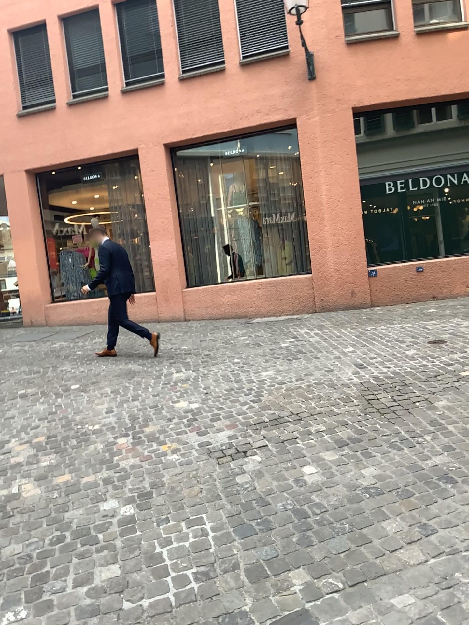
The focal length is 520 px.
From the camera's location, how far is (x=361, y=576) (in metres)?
2.14

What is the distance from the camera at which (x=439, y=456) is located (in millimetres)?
3037

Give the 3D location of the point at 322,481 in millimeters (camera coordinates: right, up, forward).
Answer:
(502, -988, 2910)

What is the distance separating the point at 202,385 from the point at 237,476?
6.24ft

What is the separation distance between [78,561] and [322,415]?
2086mm

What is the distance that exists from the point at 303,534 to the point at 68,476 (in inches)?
65.0

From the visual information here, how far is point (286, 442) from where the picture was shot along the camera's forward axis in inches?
138

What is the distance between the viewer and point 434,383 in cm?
436

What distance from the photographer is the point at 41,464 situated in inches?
141

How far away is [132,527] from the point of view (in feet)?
8.73

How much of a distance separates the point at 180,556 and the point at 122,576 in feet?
0.89

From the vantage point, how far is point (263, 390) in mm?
4656

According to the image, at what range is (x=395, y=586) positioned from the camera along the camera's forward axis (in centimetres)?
206

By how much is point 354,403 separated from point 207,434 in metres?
1.20

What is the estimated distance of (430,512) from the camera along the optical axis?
2.50 metres

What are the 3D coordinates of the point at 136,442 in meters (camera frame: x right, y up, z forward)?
(-0.71, -1.00, 3.78)

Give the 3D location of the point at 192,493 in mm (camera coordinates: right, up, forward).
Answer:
(-231, -1071, 2949)
